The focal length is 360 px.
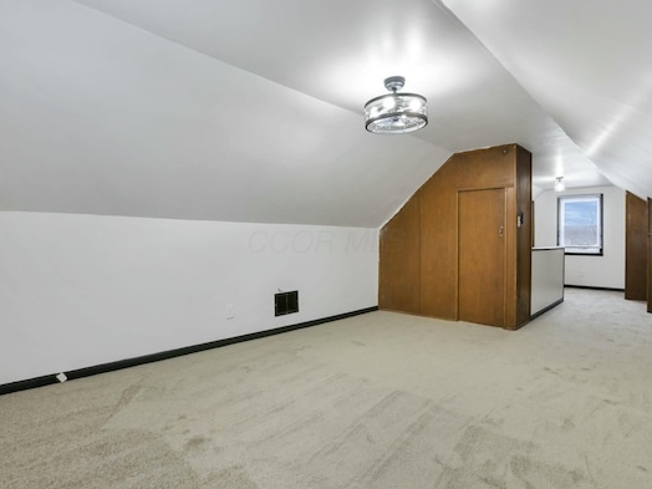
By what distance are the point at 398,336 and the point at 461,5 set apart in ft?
11.0

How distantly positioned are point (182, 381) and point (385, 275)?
3503 mm

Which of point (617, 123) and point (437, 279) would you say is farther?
point (437, 279)

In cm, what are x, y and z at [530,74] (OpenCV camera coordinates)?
(118, -99, 210)

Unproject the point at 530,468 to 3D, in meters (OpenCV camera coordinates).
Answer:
(0.97, 1.06, 1.74)

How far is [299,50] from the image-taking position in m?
2.23

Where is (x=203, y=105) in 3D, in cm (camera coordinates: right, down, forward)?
(-87, -99, 259)

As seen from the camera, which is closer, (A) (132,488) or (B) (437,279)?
(A) (132,488)

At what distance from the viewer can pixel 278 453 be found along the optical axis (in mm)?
1866

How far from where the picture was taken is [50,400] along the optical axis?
8.12 ft

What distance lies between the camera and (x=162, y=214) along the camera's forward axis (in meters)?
3.31

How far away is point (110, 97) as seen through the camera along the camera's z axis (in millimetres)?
2244

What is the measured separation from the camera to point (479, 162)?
4599 mm

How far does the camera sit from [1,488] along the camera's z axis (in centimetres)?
161

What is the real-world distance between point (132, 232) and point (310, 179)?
1.79m

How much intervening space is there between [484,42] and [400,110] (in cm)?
76

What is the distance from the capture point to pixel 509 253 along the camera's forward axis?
438 centimetres

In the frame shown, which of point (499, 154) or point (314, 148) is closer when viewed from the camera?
point (314, 148)

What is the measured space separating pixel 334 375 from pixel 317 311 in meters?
1.85

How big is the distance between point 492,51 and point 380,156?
6.96ft

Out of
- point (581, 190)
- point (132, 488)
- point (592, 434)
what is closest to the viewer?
point (132, 488)

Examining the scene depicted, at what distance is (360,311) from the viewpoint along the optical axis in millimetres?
5370

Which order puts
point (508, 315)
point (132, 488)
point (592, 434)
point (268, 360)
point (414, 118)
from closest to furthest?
point (132, 488), point (592, 434), point (414, 118), point (268, 360), point (508, 315)
